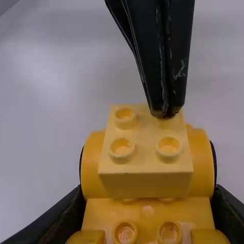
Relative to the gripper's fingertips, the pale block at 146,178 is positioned 0.1 centimetres left, 2.6 centimetres up and 1.7 centimetres back.
